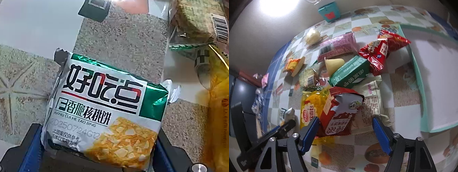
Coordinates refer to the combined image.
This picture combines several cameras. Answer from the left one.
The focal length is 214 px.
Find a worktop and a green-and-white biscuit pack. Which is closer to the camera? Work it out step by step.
Worktop: pixel (11, 1), depth ~ 15.1 cm
Green-and-white biscuit pack: pixel (107, 113), depth ~ 10.3 cm
Comparison: 10.3 < 15.1
Closer to the camera: green-and-white biscuit pack
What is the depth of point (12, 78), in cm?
13.5
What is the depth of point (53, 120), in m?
0.105
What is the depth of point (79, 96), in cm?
10.8
